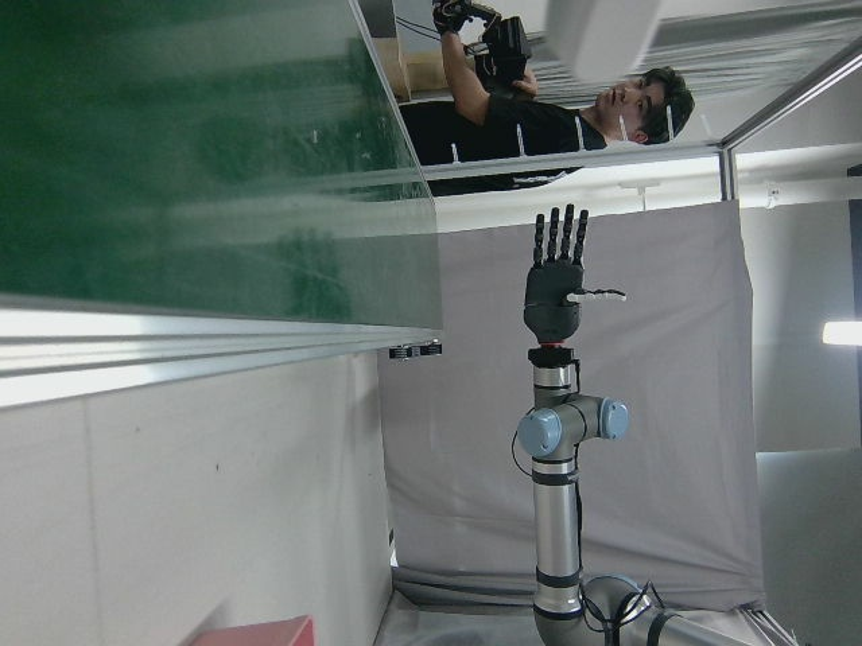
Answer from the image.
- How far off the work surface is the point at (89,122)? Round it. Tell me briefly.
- Its height is 21 cm.
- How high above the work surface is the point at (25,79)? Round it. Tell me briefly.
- Its height is 21 cm.
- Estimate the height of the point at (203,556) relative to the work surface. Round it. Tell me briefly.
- It's 0 cm up.
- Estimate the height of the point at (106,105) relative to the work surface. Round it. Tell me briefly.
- It's 21 cm up.
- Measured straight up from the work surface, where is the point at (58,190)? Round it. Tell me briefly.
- It's 21 cm up.
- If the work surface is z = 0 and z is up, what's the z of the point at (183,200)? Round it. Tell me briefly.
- It's 21 cm up.
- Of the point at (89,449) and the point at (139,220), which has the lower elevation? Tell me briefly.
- It's the point at (89,449).
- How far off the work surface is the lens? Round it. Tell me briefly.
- The camera is at 29 cm.
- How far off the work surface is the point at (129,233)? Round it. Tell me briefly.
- Its height is 21 cm.
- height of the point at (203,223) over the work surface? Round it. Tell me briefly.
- Its height is 21 cm.
